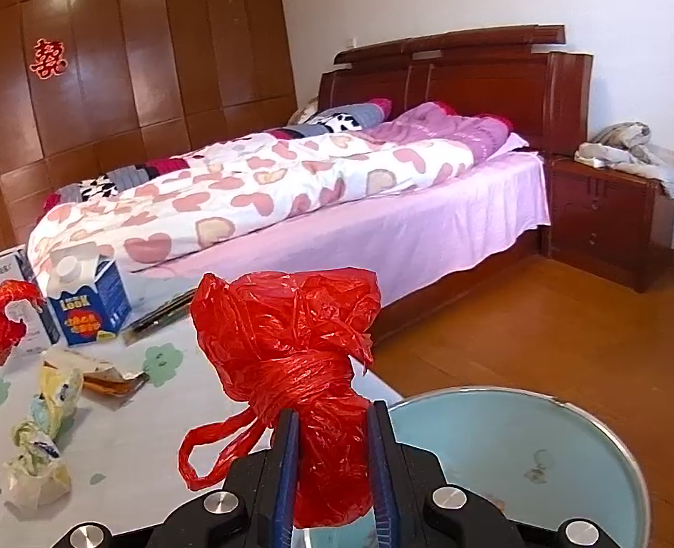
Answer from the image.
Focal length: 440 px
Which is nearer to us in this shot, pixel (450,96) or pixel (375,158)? pixel (375,158)
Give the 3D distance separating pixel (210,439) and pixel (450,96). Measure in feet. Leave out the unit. 7.7
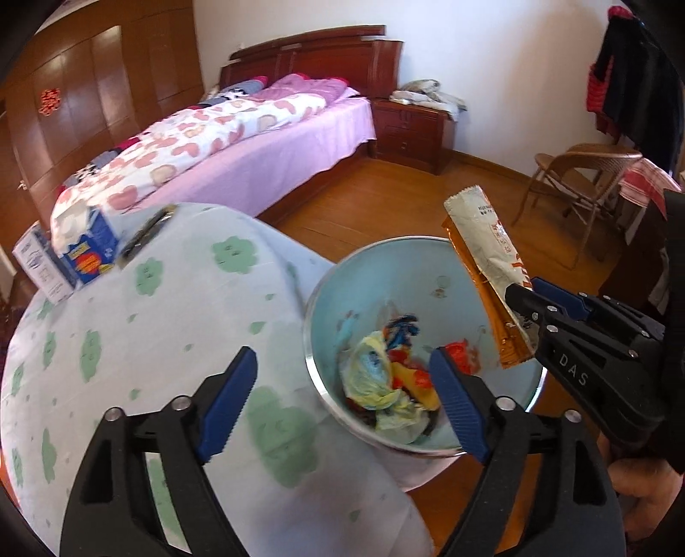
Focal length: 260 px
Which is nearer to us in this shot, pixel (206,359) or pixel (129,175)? pixel (206,359)
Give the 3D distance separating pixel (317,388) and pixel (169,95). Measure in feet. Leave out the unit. 12.5
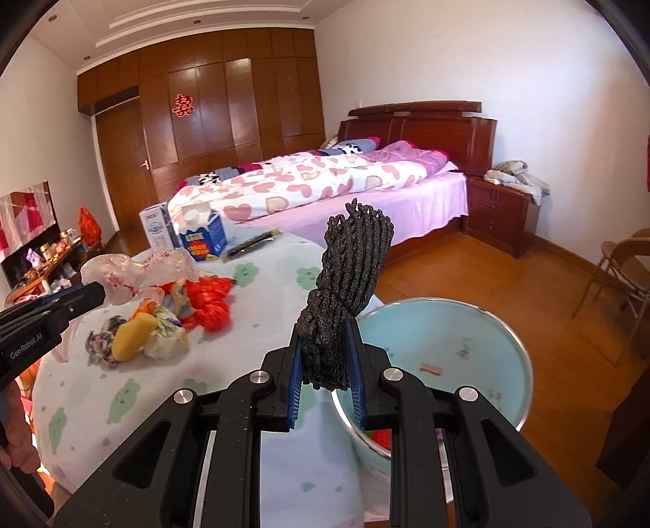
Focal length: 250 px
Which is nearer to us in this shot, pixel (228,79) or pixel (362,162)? pixel (362,162)
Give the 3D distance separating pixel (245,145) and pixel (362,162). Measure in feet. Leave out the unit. 7.2
